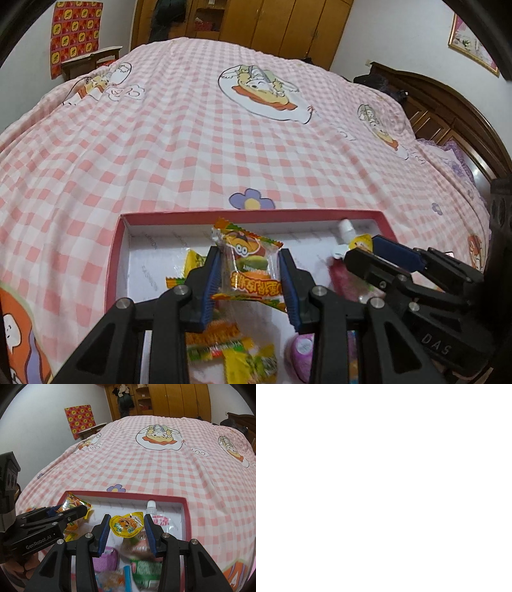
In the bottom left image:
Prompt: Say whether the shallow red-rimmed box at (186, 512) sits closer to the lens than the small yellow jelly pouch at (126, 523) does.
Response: No.

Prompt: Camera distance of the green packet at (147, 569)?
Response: Approximately 0.095 metres.

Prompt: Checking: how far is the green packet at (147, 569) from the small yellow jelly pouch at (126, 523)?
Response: Approximately 0.070 metres.

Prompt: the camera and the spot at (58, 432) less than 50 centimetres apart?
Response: No.

